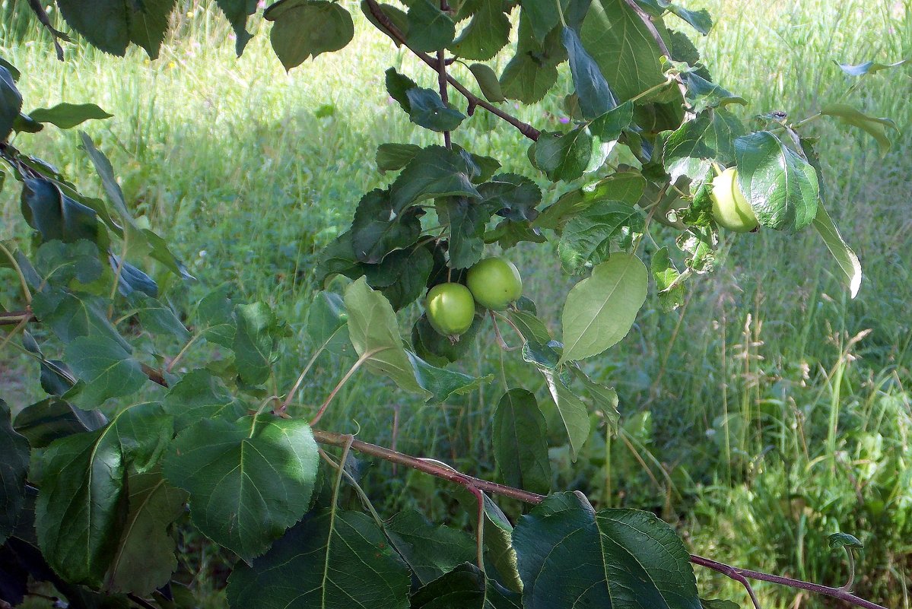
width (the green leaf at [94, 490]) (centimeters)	5.7
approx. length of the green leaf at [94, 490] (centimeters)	10.5
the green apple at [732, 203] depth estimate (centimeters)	67.4
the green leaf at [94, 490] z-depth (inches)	27.2
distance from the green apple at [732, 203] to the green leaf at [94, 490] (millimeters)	392
